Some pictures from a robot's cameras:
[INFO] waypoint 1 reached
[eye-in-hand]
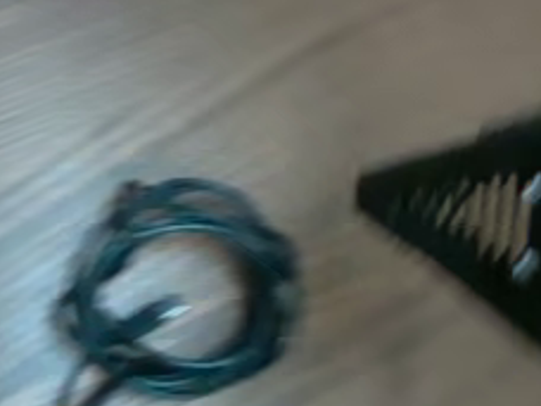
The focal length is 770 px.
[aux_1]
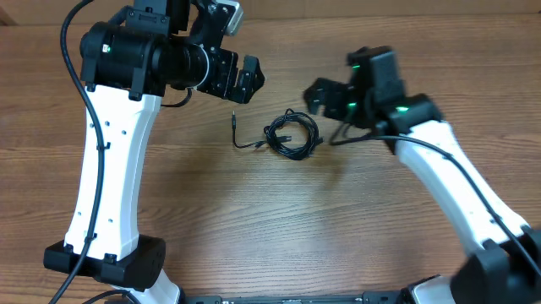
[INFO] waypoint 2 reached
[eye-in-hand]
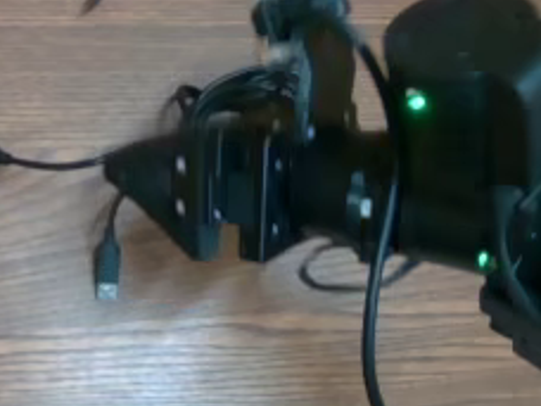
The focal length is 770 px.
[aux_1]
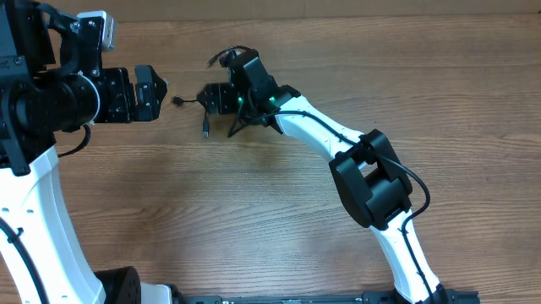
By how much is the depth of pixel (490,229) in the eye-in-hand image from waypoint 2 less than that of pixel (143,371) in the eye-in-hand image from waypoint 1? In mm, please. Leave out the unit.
115
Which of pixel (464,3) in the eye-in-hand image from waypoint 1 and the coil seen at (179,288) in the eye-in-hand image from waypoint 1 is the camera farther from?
pixel (464,3) in the eye-in-hand image from waypoint 1
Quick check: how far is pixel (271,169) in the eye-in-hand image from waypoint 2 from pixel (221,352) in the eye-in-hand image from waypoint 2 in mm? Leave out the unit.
186
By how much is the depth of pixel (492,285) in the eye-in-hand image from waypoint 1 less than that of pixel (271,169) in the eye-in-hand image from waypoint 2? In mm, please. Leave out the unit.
142
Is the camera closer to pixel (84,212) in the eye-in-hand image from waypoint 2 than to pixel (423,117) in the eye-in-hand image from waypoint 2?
no
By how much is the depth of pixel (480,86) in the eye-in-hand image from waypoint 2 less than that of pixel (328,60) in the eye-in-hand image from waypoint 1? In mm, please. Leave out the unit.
230
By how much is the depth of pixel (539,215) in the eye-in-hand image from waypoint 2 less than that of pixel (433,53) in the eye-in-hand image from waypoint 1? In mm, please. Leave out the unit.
239
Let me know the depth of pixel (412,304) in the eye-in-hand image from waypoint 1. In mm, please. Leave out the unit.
497
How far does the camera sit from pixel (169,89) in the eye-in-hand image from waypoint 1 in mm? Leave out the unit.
473
